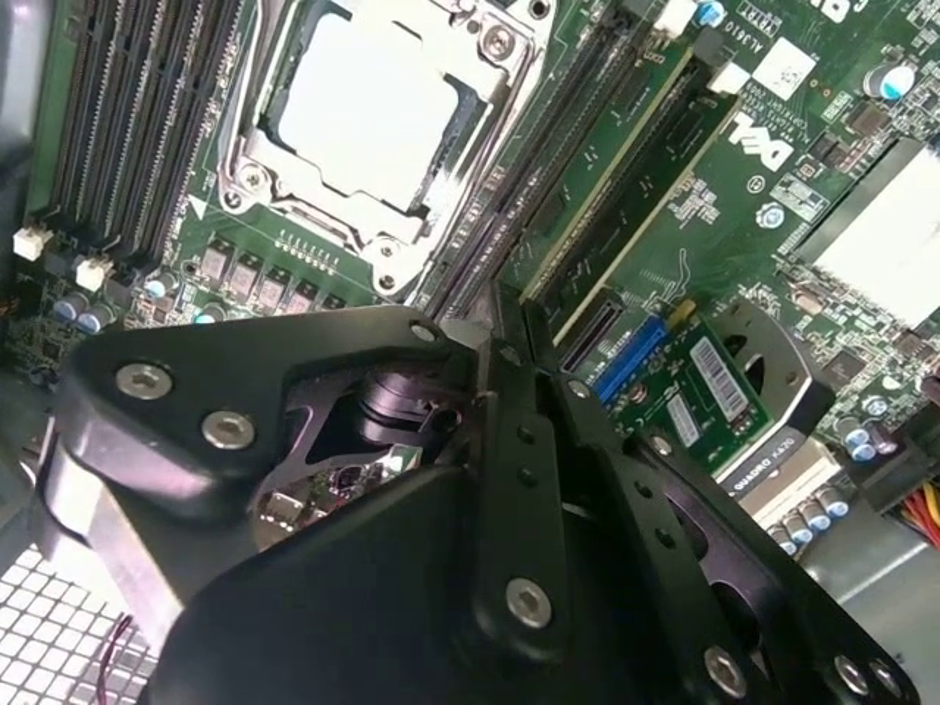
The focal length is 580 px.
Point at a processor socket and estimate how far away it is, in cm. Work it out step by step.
Location: (384, 110)
Opposite edges: (256, 33), (491, 162)
Size in pixels = √((491 - 256)² + (162 - 33)²) = 268 px
Physical size ≈ 7.5 cm
Depth = focal length · physical size / size in pixels = 580 · 7.5 / 268 = 16.2 cm
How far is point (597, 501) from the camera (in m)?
0.098
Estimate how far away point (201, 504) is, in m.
0.068
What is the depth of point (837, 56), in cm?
15.7
